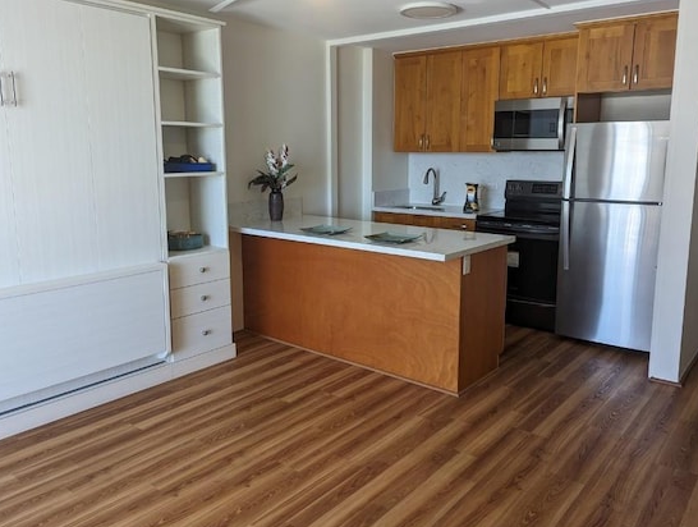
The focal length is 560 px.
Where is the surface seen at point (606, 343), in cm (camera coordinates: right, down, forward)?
(183, 57, 394)

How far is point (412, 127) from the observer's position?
5.21 meters

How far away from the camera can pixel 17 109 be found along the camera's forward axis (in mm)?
2697

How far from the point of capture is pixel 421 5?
342cm

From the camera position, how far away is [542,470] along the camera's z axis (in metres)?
2.50

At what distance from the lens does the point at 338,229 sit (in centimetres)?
380

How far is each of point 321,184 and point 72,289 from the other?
240 cm

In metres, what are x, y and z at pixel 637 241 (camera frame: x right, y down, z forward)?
(1.92, -0.15, 3.66)

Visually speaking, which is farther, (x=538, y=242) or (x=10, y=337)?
(x=538, y=242)

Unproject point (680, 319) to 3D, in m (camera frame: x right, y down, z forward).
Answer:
(1.96, 0.33, 3.27)

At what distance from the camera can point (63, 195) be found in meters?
2.91

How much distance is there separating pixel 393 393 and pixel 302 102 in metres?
2.55

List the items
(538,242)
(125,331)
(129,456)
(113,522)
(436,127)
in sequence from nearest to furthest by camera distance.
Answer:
1. (113,522)
2. (129,456)
3. (125,331)
4. (538,242)
5. (436,127)

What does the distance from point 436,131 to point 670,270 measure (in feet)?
8.00

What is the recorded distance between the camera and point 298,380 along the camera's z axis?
3502mm

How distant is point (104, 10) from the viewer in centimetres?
295

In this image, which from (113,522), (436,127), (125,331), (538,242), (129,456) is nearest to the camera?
(113,522)

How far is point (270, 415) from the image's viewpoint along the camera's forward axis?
10.0 ft

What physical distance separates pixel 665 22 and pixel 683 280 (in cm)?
163

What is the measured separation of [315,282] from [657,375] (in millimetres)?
2246

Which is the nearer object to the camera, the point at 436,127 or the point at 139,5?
the point at 139,5

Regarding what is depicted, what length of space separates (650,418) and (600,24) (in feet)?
8.27

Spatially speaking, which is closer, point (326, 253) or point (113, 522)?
point (113, 522)
